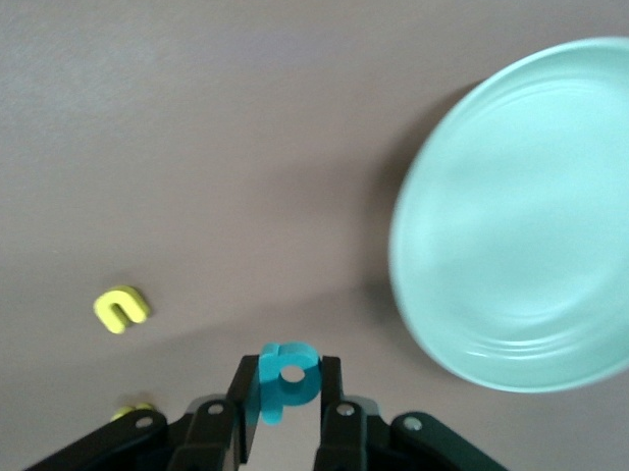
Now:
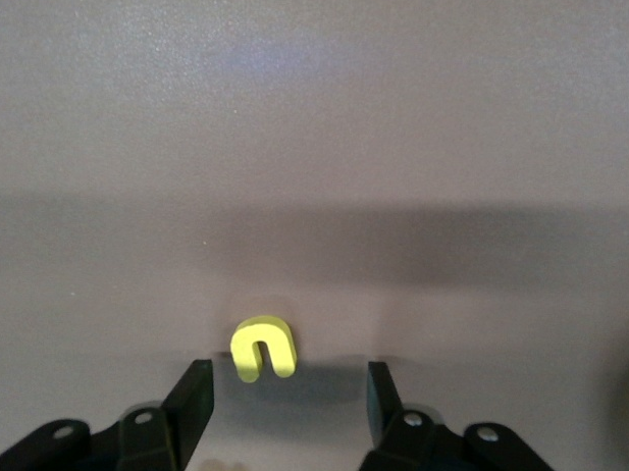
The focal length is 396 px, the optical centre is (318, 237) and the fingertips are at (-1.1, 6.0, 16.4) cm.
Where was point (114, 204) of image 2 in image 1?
out of view
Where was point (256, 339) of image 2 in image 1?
[111, 302]
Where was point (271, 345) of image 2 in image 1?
[124, 304]
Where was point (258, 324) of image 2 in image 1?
[110, 292]
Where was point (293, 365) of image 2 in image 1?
[145, 314]
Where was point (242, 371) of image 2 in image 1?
[108, 324]
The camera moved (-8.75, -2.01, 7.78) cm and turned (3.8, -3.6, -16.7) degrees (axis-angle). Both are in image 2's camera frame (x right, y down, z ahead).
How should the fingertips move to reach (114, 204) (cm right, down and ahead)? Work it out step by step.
Same point in image 1: out of view, so can't triangulate
Depth ≈ 14.8 cm
Right of the camera = (x - centre x) × depth / focal length = (114 - 318) × 14.8 / 396 = -7.6 cm
Down from the camera = (y - centre y) × depth / focal length = (204 - 237) × 14.8 / 396 = -1.2 cm
From the fingertips = (right, down, depth) - fingertips = (-7.6, -1.2, 14.8) - (-1.1, 6.0, 16.4) = (-6.5, -7.2, -1.6) cm
Between the fingers? no
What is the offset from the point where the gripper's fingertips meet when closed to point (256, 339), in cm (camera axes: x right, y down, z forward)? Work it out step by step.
Same point in image 1: (111, 302)
Lens distortion: small
Corrected for the turn = (111, 302) rotated by (-3.8, 3.6, 16.7) degrees = (127, 269)
Shift in x = 127 - 256 = -129 px
Pixels from centre = 127 - 318 = -191 px
Depth = (focal length × move right - pixels from centre × move ahead) / shift = (396 × (-8.75) - (-191) × 7.78) / (-129) = (-3465 - (-1485.98)) / (-129) = -1979.02 / (-129) = 15.3 cm
Right of the camera = (x - centre x) × depth / focal length = (256 - 318) × 15.3 / 396 = -2.4 cm
Down from the camera = (y - centre y) × depth / focal length = (339 - 237) × 15.3 / 396 = 3.9 cm
From the fingertips = (right, down, depth) - fingertips = (-2.4, 3.9, 15.3) - (-1.1, 6.0, 16.4) = (-1.3, -2.1, -1.1) cm
Between the fingers? no
